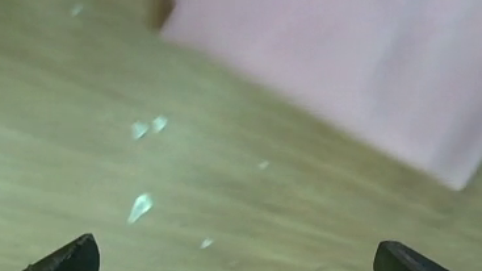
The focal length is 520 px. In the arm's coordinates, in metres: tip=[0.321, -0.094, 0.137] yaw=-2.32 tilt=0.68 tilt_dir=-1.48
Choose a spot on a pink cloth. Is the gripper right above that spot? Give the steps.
Pink cloth: pixel (395, 0)
Spot straight below the gripper: (124, 144)
Offset right in the picture ≈ 0.129 m
Offset up in the picture ≈ 0.064 m
Picture right, in the arm's axes = (cos(yaw), sin(yaw)) = (cos(-2.32), sin(-2.32)) = (-0.681, -0.732)
Picture up, in the arm's axes = (-sin(yaw), cos(yaw)) = (0.732, -0.681)
Move = offset right × picture right + offset up × picture up = 0.129 × (-0.681, -0.732) + 0.064 × (0.732, -0.681) = (-0.041, -0.138) m
Target = tip + move = (0.321, -0.094) + (-0.041, -0.138) = (0.280, -0.232) m
Length of the move = √((-0.041)² + (-0.138)²) = 0.144 m
Lined up (within 0.02 m)? 0.144 ≥ 0.02, so no
